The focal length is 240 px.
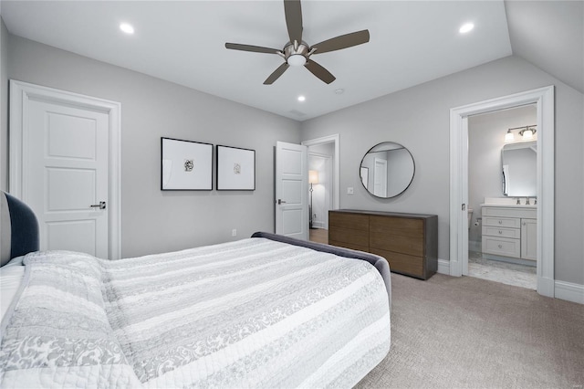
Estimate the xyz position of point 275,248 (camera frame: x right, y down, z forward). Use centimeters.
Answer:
(-15, 47, 210)

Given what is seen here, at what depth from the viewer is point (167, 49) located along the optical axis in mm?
2668

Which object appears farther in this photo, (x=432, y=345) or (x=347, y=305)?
(x=432, y=345)

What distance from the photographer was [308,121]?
200 inches

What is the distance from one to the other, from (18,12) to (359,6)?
2.96 metres

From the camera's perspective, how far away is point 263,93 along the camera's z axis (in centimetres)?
382

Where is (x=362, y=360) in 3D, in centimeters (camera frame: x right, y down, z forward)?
(37, 88, 128)

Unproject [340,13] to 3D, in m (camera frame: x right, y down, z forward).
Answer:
(0.43, -1.58, 2.12)

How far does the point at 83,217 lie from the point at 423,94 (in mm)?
4673

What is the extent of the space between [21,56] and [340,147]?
4213 mm

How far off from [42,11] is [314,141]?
3.91 metres

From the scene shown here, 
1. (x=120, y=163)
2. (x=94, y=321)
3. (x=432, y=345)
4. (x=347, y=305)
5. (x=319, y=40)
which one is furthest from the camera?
(x=120, y=163)

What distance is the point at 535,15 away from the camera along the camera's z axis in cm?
188

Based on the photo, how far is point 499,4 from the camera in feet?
6.59

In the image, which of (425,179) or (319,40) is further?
(425,179)

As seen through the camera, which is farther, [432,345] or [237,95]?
[237,95]

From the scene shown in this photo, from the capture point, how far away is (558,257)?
2.53 m

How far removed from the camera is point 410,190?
365cm

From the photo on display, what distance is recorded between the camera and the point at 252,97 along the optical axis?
398 centimetres

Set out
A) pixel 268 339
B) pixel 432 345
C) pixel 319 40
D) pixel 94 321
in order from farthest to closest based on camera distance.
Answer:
pixel 319 40 > pixel 432 345 > pixel 268 339 > pixel 94 321

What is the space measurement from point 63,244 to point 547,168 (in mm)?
5344

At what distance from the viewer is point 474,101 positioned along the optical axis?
3.03 meters

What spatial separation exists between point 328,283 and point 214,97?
361cm
